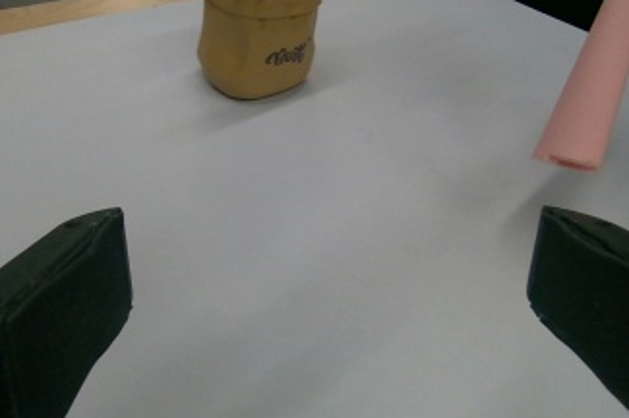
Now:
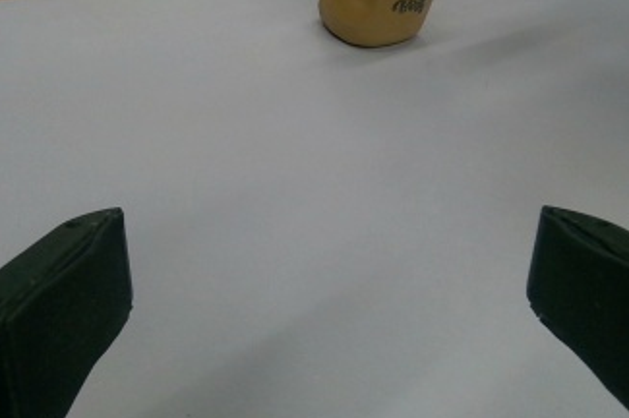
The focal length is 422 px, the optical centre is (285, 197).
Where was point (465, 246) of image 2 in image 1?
[310, 346]
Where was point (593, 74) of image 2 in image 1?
[482, 113]
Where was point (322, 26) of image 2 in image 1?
[203, 77]
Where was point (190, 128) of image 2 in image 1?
[29, 222]
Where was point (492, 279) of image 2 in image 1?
[333, 385]
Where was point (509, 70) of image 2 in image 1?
[397, 115]
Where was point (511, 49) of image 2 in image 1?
[404, 89]
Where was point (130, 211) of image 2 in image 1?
out of view
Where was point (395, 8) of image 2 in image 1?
[269, 62]
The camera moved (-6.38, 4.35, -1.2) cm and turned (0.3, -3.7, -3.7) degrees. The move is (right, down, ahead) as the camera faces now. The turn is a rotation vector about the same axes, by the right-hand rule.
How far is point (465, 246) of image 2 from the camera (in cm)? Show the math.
Match in image 1: (310, 346)
Lens distortion: small
Corrected for the turn = (310, 346) rotated by (-0.3, 3.7, 3.7) degrees = (328, 351)
Shift in x = 328 − 465 = -137 px
Pixels from centre = 328 − 285 = 43 px
Depth = (focal length × move right − pixels from centre × move ahead) ÷ shift = (422 × (-6.38) − 43 × (-1.2)) ÷ (-137) = (-2692.36 − (-51.6)) ÷ (-137) = -2640.76 ÷ (-137) = 19.3 cm
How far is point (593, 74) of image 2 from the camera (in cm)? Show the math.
Match in image 1: (482, 113)
Lens distortion: small
Corrected for the turn = (482, 113) rotated by (-0.3, 3.7, 3.7) degrees = (521, 127)
Shift in x = 521 − 593 = -72 px
Pixels from centre = 521 − 285 = 236 px
Depth = (focal length × move right − pixels from centre × move ahead) ÷ shift = (422 × (-6.38) − 236 × (-1.2)) ÷ (-72) = (-2692.36 − (-283.2)) ÷ (-72) = -2409.16 ÷ (-72) = 33.5 cm
